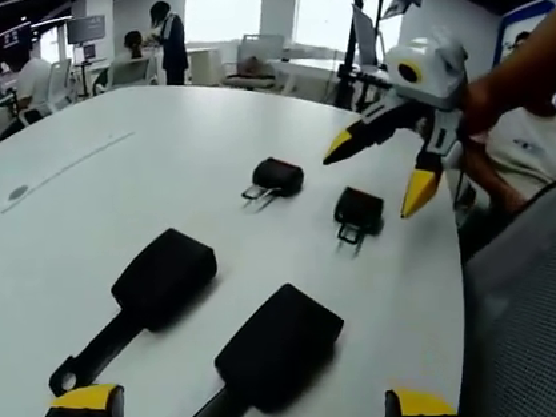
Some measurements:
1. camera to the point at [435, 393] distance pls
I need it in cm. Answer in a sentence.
The image puts the point at [435, 393] at a depth of 15.0 cm.
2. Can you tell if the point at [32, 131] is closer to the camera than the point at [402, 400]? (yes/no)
No
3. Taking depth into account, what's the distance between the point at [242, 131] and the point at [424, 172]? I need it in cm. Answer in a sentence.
The point at [424, 172] lies at a distance from the point at [242, 131] of about 35.6 cm.
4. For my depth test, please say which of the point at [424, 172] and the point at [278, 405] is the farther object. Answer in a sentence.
Comparing how far the point at [424, 172] and the point at [278, 405] are from the camera, the farther is the point at [424, 172].
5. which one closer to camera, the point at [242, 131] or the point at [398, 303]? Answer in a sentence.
Of the point at [242, 131] and the point at [398, 303], the camera is closer to the point at [398, 303].
